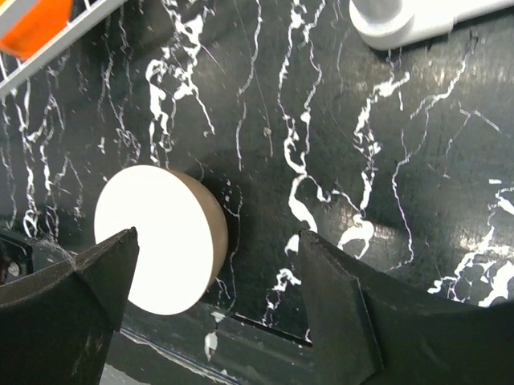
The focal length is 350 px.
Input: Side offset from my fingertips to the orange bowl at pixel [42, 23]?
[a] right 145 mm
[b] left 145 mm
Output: [b]
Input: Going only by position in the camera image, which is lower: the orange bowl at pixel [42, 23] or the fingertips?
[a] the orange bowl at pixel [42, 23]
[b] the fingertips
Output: [b]
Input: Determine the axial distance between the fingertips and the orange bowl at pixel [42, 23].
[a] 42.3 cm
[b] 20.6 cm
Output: [b]
